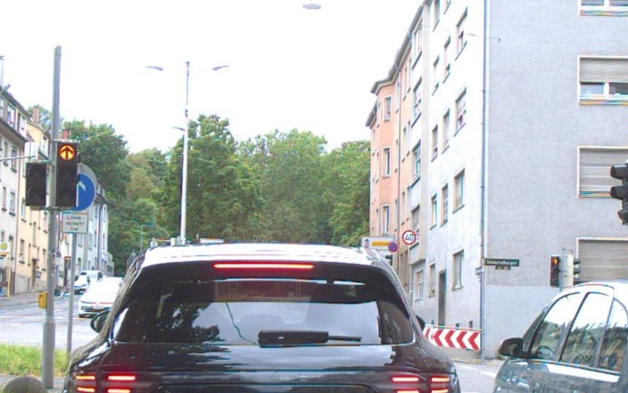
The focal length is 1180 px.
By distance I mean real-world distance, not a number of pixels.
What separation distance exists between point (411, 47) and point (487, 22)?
17506 mm

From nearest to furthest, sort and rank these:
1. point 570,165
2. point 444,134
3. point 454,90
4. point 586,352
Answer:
point 586,352
point 570,165
point 454,90
point 444,134

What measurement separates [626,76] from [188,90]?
17893 millimetres

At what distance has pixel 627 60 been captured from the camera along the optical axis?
37.2 metres

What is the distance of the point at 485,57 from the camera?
3776 cm

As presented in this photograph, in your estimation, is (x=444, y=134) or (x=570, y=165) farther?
(x=444, y=134)

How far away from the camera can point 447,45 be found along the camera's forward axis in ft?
154

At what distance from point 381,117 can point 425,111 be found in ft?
49.1

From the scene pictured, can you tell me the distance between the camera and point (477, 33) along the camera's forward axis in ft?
130

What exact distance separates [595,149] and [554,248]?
3232mm

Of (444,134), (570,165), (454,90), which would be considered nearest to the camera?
(570,165)

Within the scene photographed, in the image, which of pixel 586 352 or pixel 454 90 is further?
pixel 454 90

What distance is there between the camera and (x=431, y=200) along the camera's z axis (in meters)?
49.4

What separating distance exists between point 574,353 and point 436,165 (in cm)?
4116

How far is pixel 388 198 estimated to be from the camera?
213 feet

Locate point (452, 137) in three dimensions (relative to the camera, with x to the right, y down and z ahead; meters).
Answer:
(5.17, -2.08, 44.26)

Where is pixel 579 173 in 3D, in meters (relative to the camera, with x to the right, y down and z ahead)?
(8.18, -0.66, 36.70)

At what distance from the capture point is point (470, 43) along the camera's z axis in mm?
40985

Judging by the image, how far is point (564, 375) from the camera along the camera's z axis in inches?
296

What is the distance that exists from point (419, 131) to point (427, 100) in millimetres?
2133

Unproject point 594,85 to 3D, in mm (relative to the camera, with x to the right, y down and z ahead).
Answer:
(8756, -3276, 37361)

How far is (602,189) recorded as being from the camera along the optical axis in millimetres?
36755
